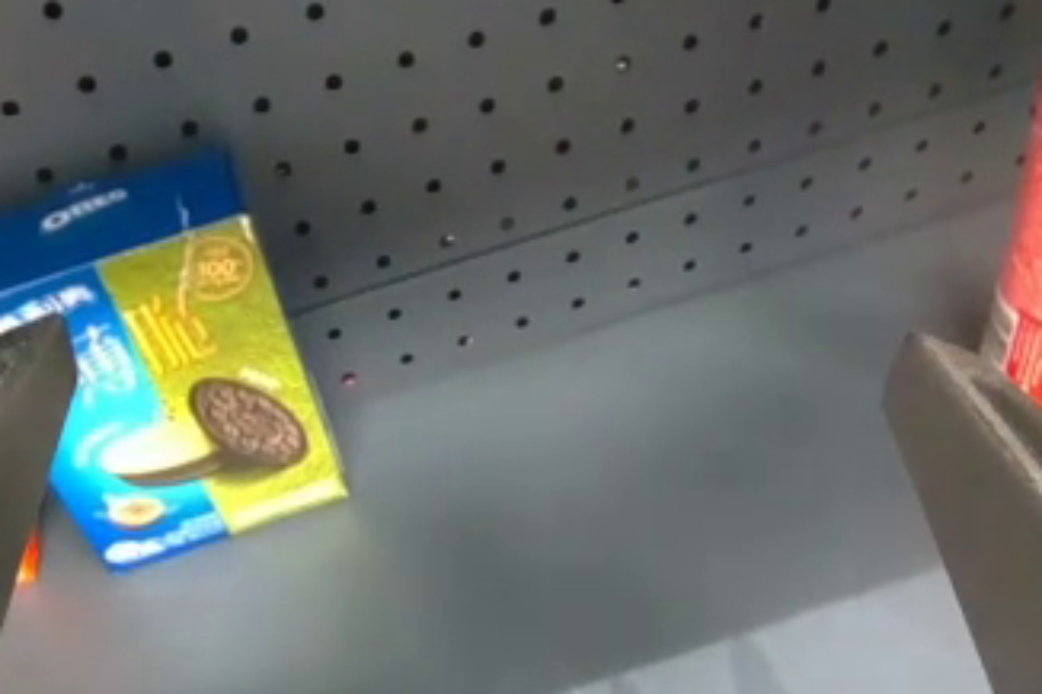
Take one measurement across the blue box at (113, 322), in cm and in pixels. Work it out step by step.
True size ≈ 14.0 cm
Opposite edges: (65, 192), (197, 546)
Size in the image = √((197 − 65)² + (546 − 192)²) = 378 px
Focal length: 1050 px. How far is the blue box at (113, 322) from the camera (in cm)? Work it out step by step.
Depth = focal length × true size / size in the image = 1050 × 14.0 / 378 = 38.9 cm
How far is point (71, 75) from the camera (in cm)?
32.4
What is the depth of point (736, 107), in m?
0.390
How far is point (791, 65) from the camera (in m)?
0.383
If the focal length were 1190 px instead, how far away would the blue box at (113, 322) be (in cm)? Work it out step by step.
Depth = focal length × true size / size in the image = 1190 × 14.0 / 378 = 44.1 cm
